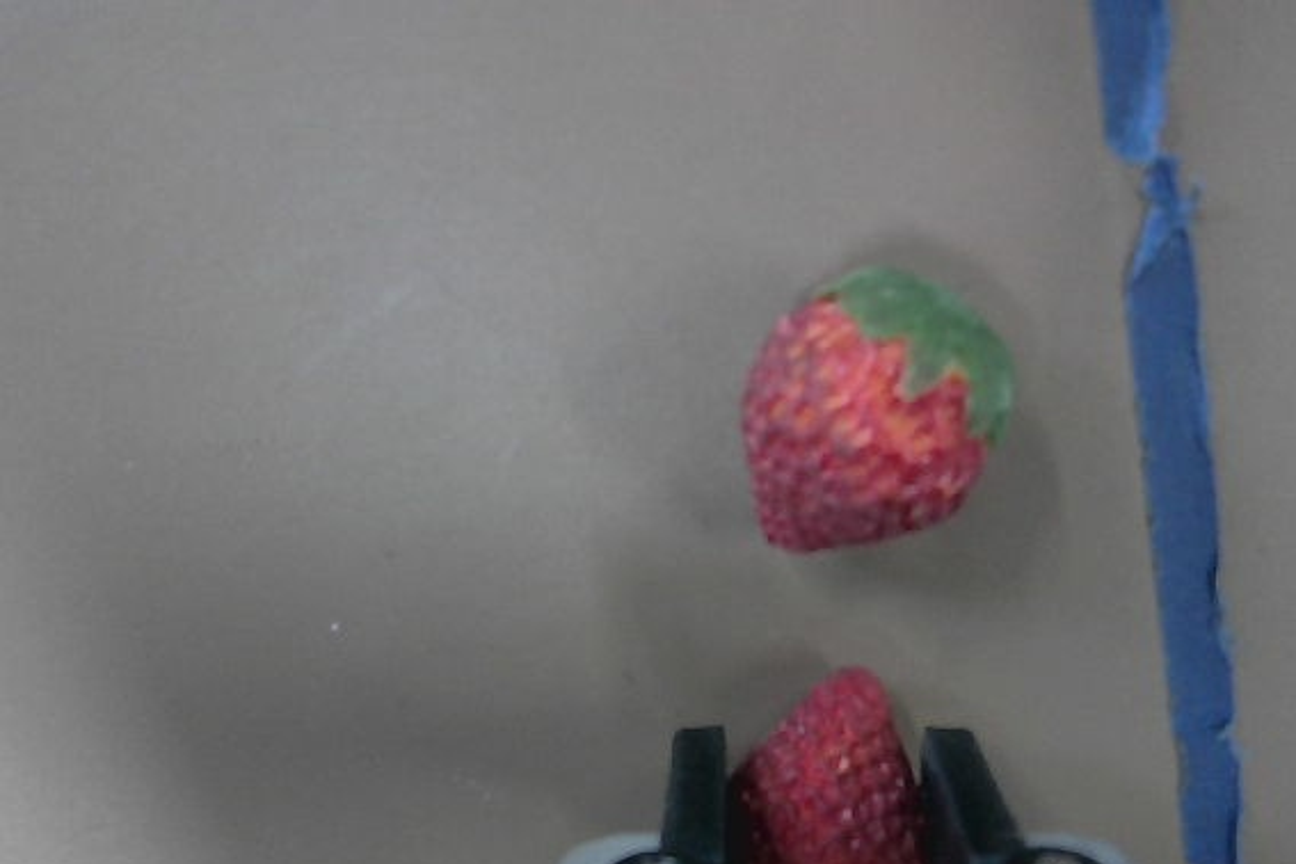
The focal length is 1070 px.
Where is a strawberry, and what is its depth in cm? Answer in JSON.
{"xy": [876, 405], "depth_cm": 12.0}
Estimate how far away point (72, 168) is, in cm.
13.9
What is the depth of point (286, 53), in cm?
13.5
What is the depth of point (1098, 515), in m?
0.15
